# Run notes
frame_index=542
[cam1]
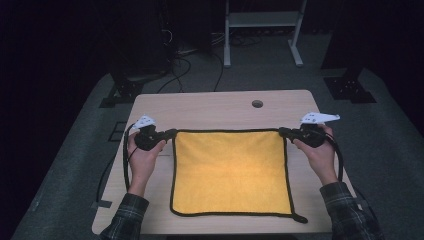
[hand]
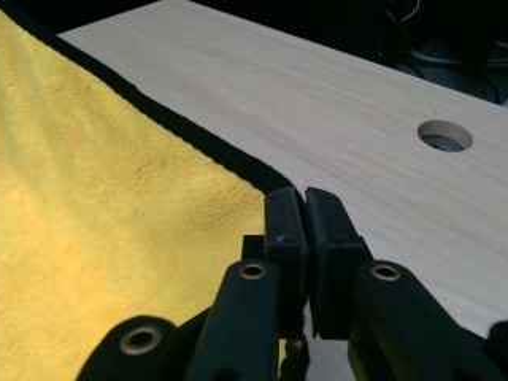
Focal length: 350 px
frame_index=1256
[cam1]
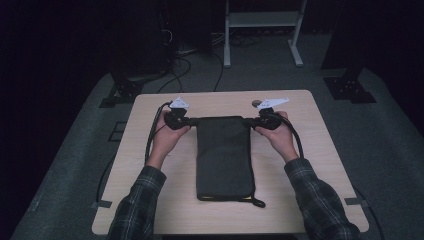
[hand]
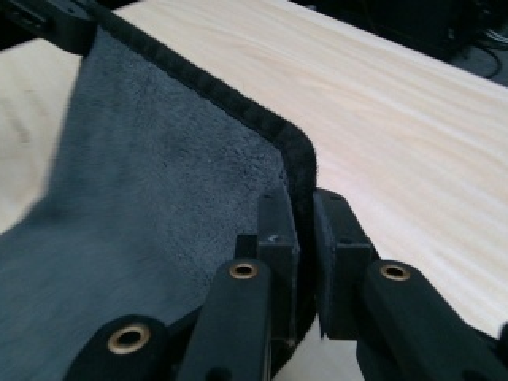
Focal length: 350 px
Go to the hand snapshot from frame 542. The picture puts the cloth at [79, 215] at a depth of 245 mm.
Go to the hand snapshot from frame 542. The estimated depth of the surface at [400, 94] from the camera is 370 mm.
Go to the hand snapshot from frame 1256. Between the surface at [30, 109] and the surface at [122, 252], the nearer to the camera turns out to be the surface at [122, 252].
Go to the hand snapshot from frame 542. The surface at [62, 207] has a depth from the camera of 255 mm.
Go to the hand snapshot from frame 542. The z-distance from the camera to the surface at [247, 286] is 65 mm.
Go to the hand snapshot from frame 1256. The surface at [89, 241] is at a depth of 222 mm.
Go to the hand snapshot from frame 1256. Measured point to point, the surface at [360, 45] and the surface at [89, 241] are 301 mm apart.
